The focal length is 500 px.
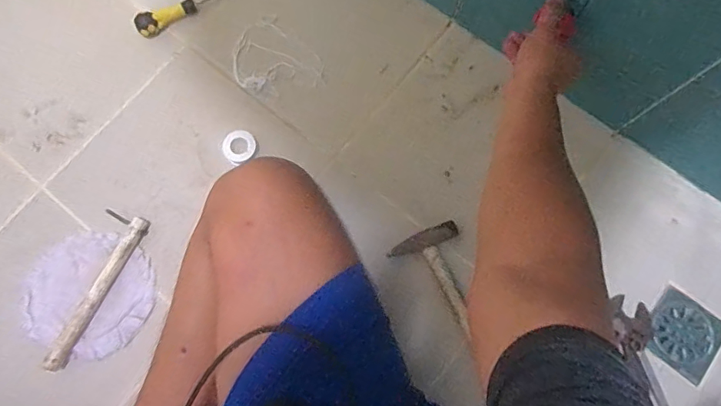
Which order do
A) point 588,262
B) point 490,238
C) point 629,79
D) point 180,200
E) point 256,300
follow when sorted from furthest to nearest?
point 180,200 → point 629,79 → point 256,300 → point 490,238 → point 588,262

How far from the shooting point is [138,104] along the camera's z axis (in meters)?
0.766

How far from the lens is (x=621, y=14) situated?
585mm

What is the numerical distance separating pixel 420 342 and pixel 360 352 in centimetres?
15.6

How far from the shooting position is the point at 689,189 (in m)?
0.769

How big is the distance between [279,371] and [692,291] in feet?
1.924

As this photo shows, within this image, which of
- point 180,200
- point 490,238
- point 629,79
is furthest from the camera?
point 180,200

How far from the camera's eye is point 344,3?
0.812m

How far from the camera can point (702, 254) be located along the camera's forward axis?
28.87 inches

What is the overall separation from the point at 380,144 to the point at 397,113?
59mm

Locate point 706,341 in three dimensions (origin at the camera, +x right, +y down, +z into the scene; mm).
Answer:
(478, 191, 706)

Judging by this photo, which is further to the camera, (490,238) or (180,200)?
(180,200)

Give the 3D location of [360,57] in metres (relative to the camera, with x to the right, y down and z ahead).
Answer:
(0.000, -0.231, 0.784)

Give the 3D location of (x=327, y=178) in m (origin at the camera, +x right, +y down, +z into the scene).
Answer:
(-0.049, -0.037, 0.736)

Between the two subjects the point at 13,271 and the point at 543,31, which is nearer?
the point at 543,31

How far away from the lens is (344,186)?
735mm

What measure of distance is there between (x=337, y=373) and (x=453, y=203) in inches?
12.05

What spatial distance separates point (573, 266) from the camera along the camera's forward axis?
0.382 meters

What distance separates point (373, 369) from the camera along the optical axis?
0.558m

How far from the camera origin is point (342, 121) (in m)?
0.758

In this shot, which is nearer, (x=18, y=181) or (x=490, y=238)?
(x=490, y=238)

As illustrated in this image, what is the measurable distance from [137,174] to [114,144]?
63mm

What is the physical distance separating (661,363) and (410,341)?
0.341 meters
